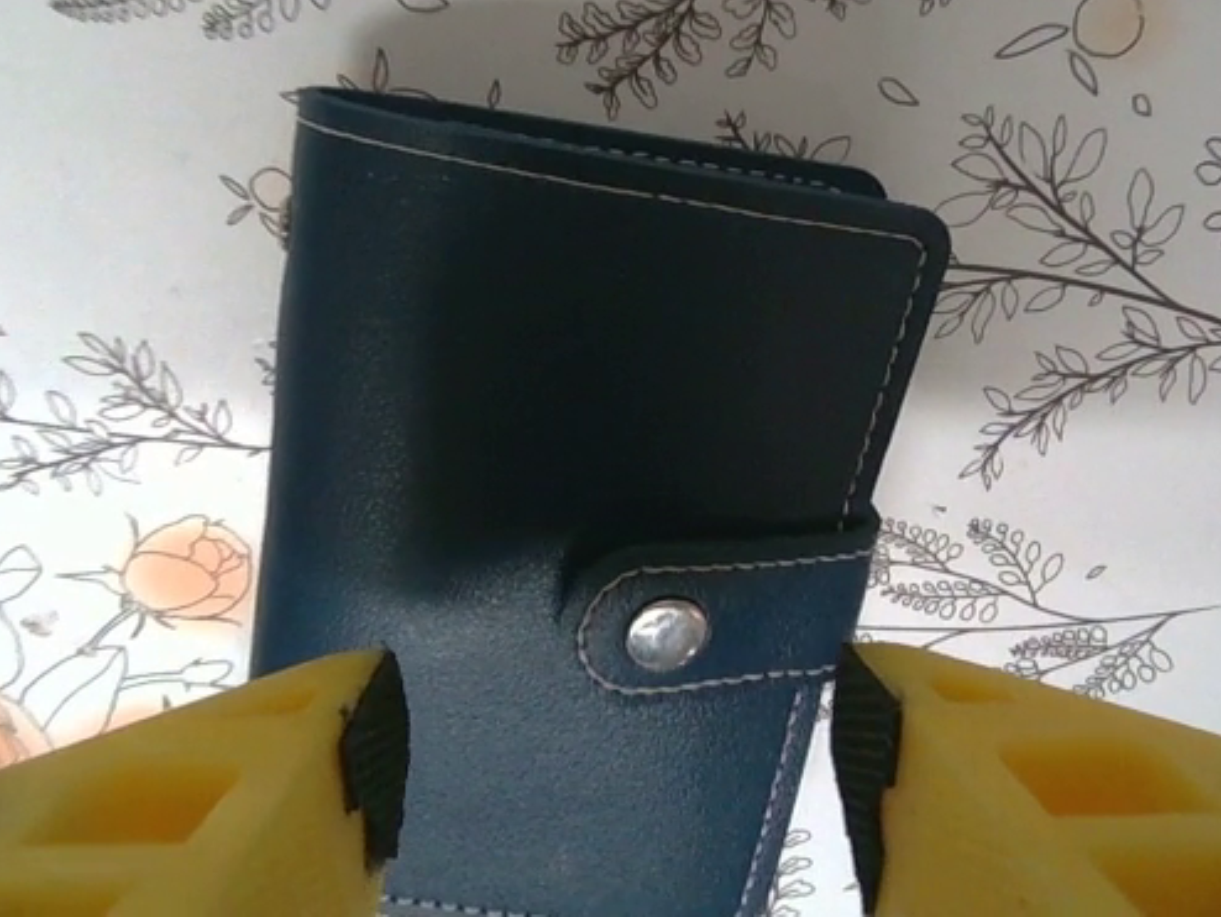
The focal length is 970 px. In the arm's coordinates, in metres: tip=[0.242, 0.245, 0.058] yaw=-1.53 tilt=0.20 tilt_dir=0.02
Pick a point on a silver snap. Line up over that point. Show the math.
Silver snap: at (668, 633)
Where the gripper would land: (620, 615)
Offset right in the picture ≈ 0.006 m
Offset up in the picture ≈ -0.003 m
Picture right, in the arm's axes = (cos(yaw), sin(yaw)) = (cos(-1.53), sin(-1.53)) = (0.041, -0.999)
Picture up, in the arm's axes = (-sin(yaw), cos(yaw)) = (0.999, 0.041)
Move = offset right × picture right + offset up × picture up = 0.006 × (0.041, -0.999) + (-0.003) × (0.999, 0.041) = (-0.003, -0.006) m
New position = tip + move = (0.242, 0.245) + (-0.003, -0.006) = (0.239, 0.239) m
Length of the move = √((-0.003)² + (-0.006)²) = 0.007 m
Lined up before the move (within 0.02 m)? 0.007 < 0.02, so yes
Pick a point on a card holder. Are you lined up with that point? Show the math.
Card holder: at (579, 399)
Where the gripper would land: (620, 615)
Offset right in the picture ≈ -0.004 m
Offset up in the picture ≈ 0.024 m
Picture right, in the arm's axes = (cos(yaw), sin(yaw)) = (cos(-1.53), sin(-1.53)) = (0.041, -0.999)
Picture up, in the arm's axes = (-sin(yaw), cos(yaw)) = (0.999, 0.041)
Move = offset right × picture right + offset up × picture up = -0.004 × (0.041, -0.999) + 0.024 × (0.999, 0.041) = (0.024, 0.005) m
New position = tip + move = (0.242, 0.245) + (0.024, 0.005) = (0.266, 0.250) m
Length of the move = √(0.024² + 0.005²) = 0.025 m
Lined up (within 0.02 m)? 0.025 ≥ 0.02, so no
